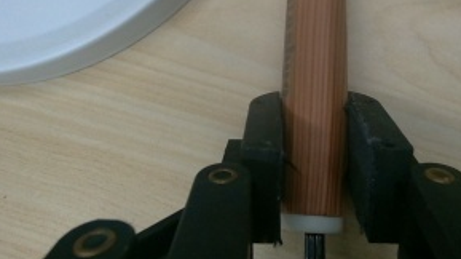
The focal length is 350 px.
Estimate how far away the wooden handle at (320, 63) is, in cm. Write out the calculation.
Actual span ≈ 1.6 cm
Edge pixels: (284, 63), (346, 63)
Span in pixels = 346 - 284 = 62 px
Distance from the camera = focal length · actual span / span in pixels = 350 · 1.6 / 62 = 9.0 cm
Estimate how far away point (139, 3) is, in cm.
12.0
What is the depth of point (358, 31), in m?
0.119
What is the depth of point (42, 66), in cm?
12.4
